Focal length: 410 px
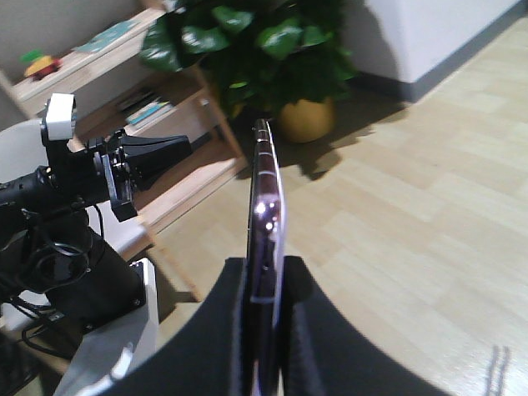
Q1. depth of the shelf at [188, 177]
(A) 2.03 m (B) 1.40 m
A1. A

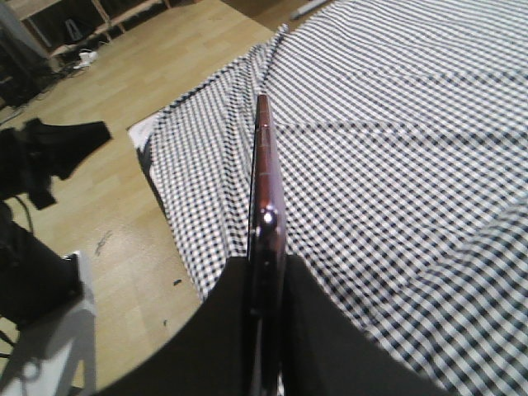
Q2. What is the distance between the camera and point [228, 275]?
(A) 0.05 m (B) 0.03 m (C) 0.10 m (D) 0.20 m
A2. C

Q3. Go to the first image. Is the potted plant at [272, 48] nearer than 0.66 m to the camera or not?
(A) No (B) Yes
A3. A

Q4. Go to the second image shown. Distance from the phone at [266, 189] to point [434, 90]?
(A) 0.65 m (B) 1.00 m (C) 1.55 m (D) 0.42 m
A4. B

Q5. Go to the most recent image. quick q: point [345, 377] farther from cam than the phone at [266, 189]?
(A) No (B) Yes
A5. A

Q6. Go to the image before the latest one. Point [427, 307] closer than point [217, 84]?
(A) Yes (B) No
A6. A

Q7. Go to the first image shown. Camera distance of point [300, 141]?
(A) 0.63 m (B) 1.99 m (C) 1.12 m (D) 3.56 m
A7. B

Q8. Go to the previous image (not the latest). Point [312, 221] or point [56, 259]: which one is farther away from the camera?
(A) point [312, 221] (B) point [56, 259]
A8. A

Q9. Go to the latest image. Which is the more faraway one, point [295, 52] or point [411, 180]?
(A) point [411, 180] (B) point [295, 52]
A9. B

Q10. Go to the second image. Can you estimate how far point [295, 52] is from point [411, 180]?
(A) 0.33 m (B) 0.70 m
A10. B

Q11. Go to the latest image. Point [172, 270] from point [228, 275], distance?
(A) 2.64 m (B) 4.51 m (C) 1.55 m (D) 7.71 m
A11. C

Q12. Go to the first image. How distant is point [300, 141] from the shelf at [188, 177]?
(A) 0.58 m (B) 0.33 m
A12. A

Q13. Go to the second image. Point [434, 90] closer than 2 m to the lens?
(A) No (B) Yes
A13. B

